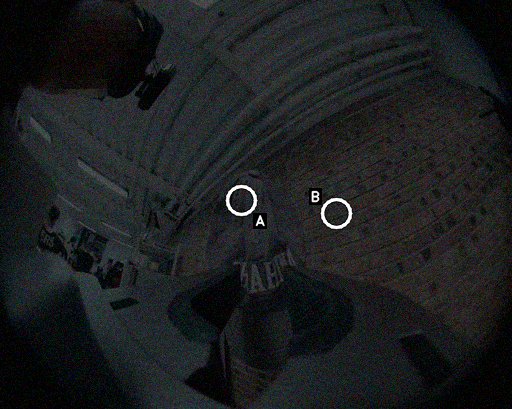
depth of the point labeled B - 490 mm
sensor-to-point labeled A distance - 142 mm
